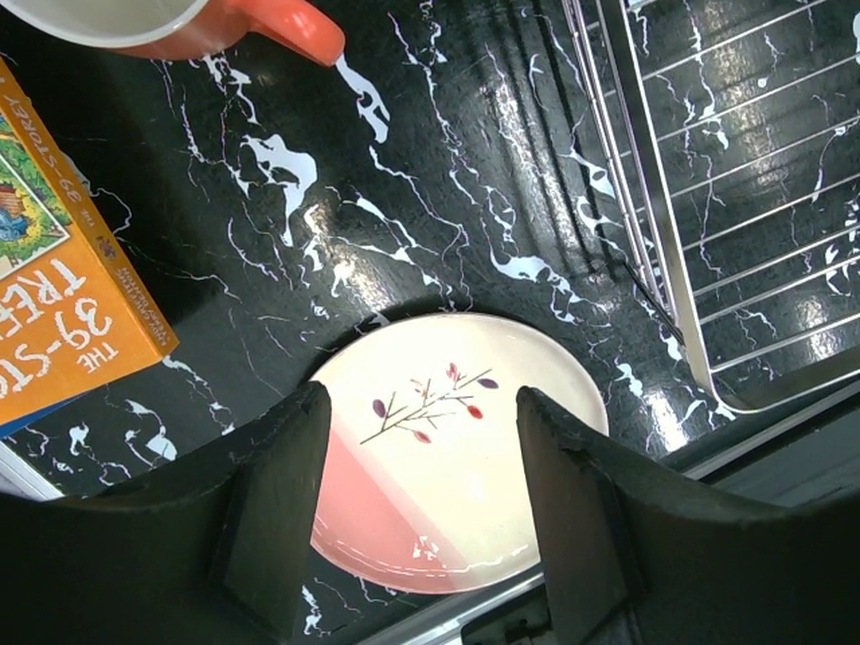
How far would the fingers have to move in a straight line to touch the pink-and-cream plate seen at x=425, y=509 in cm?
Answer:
About 22.5 cm.
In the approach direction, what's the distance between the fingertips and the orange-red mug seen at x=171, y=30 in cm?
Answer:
About 8.4 cm.
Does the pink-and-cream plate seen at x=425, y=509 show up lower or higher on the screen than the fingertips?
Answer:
Lower.
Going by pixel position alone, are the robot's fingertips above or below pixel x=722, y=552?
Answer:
Above.
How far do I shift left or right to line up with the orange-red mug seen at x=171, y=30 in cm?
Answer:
Left by 7.6 cm.
